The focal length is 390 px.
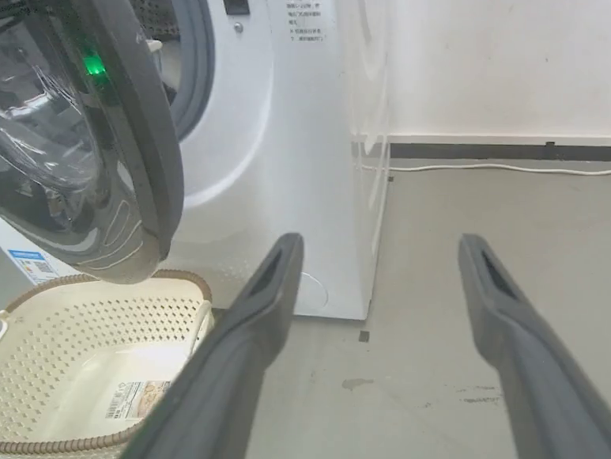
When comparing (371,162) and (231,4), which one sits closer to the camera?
(231,4)

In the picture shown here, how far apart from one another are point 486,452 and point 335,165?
1.332 feet

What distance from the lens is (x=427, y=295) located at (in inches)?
25.88

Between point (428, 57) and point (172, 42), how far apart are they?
0.580 m

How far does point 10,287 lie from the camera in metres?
0.860

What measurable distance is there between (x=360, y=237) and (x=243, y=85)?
0.743 feet

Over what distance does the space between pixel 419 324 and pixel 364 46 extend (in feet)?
1.404

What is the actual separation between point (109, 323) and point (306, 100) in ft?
1.612

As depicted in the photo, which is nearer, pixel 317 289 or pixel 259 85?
pixel 259 85

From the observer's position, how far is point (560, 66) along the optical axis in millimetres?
737

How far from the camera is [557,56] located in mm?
727

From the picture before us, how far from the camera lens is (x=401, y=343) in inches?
23.61

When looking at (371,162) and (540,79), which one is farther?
(540,79)

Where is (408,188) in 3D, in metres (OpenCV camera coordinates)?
(0.243, -0.097, 0.894)

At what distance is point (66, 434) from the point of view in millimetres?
585

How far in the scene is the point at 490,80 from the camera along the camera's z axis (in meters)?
0.798

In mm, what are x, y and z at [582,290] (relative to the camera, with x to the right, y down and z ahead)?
(477, 107, 600)

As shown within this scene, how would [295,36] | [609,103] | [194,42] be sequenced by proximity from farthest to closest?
[609,103] → [194,42] → [295,36]

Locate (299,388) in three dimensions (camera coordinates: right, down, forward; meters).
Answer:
(-0.007, 0.234, 0.581)

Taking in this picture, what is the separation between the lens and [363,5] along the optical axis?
0.448 metres

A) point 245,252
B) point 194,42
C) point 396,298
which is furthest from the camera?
point 396,298

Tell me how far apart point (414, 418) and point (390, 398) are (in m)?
0.042

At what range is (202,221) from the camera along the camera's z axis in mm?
540
